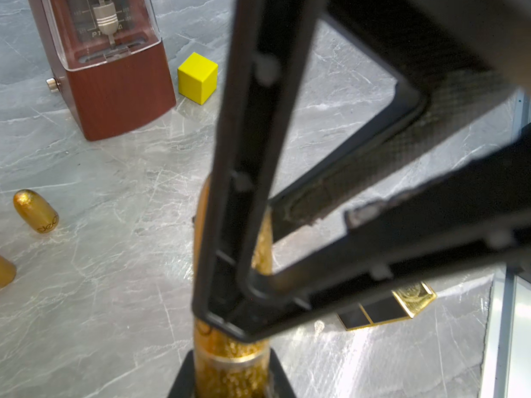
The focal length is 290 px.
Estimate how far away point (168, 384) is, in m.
0.193
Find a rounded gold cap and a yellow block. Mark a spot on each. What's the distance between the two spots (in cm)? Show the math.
Rounded gold cap: at (32, 206), depth ≈ 20.0 cm
Yellow block: at (199, 70), depth ≈ 28.1 cm
Gap in the image plane ≈ 16.1 cm
Depth gap = 28.1 - 20.0 = 8.1 cm
Total distance = √(gap in the image plane² + depth gap²) = √(16.1² + 8.1²) = 18.0 cm
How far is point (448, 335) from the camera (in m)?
0.233
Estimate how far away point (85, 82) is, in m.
0.223
